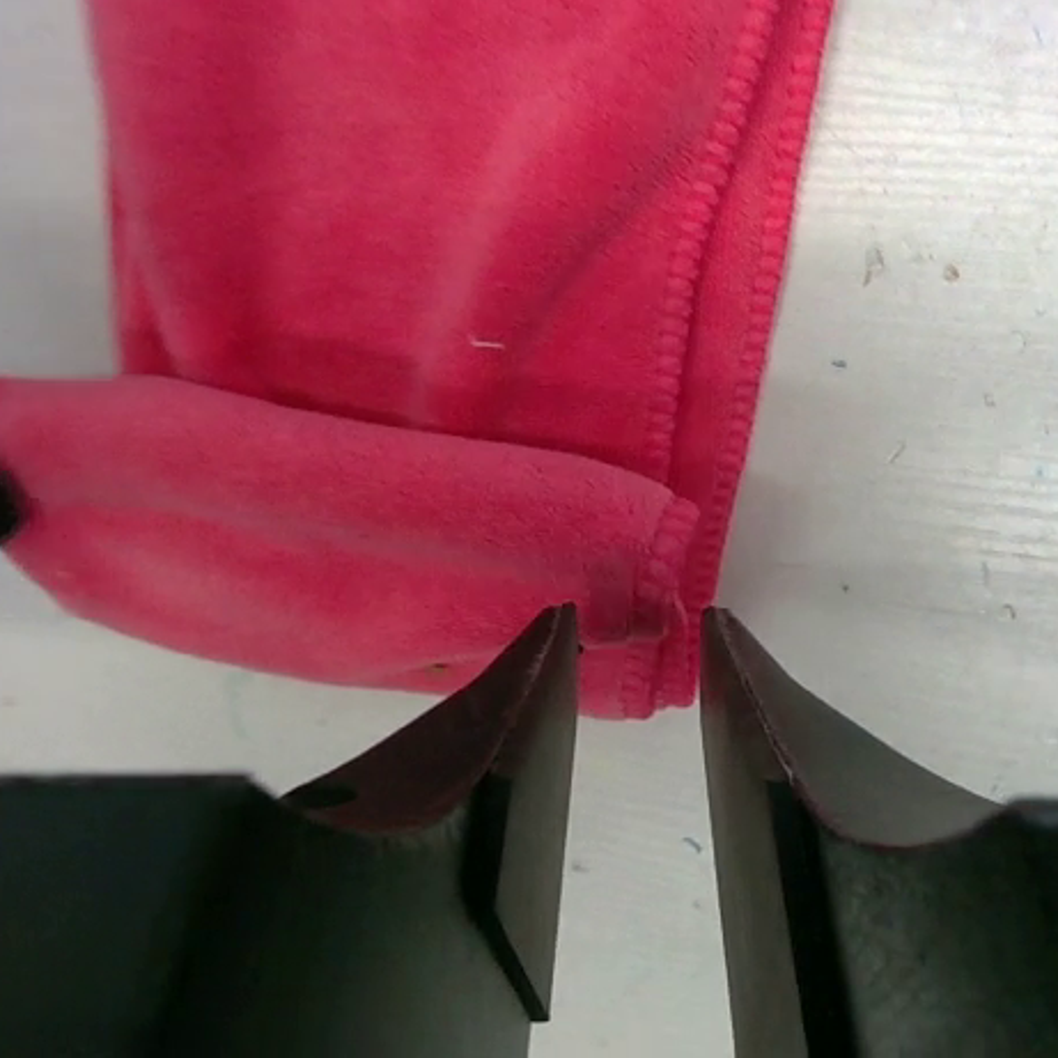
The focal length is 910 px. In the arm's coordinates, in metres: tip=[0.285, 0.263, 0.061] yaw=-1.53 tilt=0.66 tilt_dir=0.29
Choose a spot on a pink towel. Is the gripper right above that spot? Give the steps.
Pink towel: at (450, 209)
Spot straight below the gripper: (659, 590)
Error right in the image ≈ -0.042 m
Error up in the image ≈ 0.070 m
Image right, in the arm's axes = (cos(yaw), sin(yaw)) = (cos(-1.53), sin(-1.53)) = (0.041, -0.999)
Image up, in the arm's axes = (-sin(yaw), cos(yaw)) = (0.999, 0.041)
Move = error right · image right + error up · image up = -0.042 · (0.041, -0.999) + 0.070 · (0.999, 0.041) = (0.068, 0.045) m
Target = tip + move = (0.285, 0.263) + (0.068, 0.045) = (0.353, 0.308) m
Length of the move = √(0.068² + 0.045²) = 0.082 m
Lined up (within 0.02 m)? 0.082 ≥ 0.02, so no
